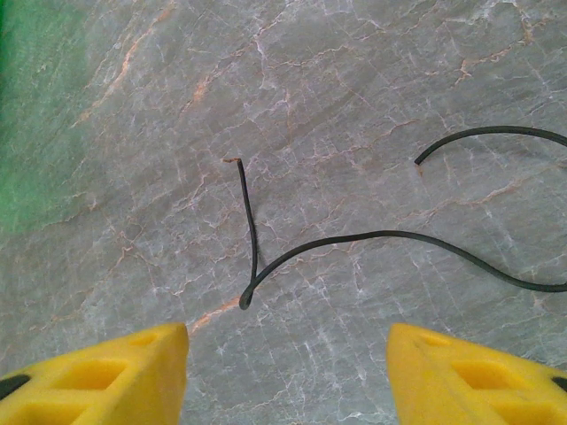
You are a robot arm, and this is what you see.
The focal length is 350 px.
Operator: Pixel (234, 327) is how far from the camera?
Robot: The picture puts pixel (234, 327) at a depth of 0.237 m.
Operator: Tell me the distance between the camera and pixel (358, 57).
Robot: Seen from the camera, pixel (358, 57) lies at a depth of 0.214 m.
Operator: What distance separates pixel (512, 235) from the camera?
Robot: The picture puts pixel (512, 235) at a depth of 0.164 m.
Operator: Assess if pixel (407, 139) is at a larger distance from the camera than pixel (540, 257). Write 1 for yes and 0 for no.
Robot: 1
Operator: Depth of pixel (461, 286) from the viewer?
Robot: In camera coordinates, pixel (461, 286) has a depth of 0.172 m.
